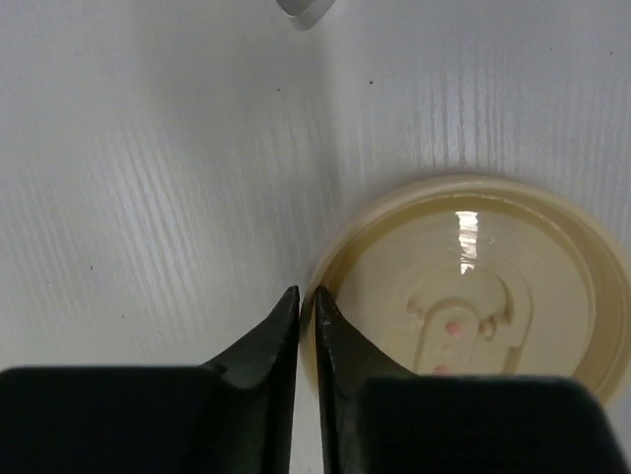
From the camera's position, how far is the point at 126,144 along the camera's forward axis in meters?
0.145

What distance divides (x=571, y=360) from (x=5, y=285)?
0.244 meters

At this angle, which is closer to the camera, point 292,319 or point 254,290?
point 292,319

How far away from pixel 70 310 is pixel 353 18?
16.6 cm

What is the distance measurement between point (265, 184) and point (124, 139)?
5.6 centimetres

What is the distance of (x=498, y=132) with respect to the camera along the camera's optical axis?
12.9 centimetres

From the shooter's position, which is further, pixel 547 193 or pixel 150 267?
pixel 150 267

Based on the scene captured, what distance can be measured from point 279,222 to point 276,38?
6.4 cm

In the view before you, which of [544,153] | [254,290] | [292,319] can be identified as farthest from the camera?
[254,290]

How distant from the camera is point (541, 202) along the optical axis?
13.5cm

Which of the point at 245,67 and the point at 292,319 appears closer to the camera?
the point at 292,319

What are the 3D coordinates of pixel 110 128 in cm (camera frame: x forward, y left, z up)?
(14.4, 7.7, 4.2)

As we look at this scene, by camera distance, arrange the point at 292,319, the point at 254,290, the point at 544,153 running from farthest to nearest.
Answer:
the point at 254,290 > the point at 544,153 > the point at 292,319

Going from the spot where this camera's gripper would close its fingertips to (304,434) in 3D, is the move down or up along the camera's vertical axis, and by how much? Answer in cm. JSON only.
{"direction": "down", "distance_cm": 6.9}

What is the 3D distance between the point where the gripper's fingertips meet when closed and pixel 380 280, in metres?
0.029

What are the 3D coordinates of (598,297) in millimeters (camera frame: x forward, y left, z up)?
(146, -108, -22)

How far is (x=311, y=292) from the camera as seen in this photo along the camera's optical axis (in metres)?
0.150

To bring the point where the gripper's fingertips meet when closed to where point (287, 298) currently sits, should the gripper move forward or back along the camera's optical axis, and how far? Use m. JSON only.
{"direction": "back", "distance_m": 0.023}

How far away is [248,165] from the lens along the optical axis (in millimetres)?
142

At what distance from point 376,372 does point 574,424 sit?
0.044 metres

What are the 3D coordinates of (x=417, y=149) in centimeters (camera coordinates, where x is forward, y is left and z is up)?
(13.4, -3.5, 3.1)

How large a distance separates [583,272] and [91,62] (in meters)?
0.197

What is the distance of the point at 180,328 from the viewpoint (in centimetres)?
16.6

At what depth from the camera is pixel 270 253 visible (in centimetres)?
15.1

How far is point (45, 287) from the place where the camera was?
16.8 centimetres

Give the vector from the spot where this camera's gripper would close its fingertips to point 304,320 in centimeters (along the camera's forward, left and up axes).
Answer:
(0.4, 0.1, -1.2)

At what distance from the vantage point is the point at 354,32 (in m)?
0.125
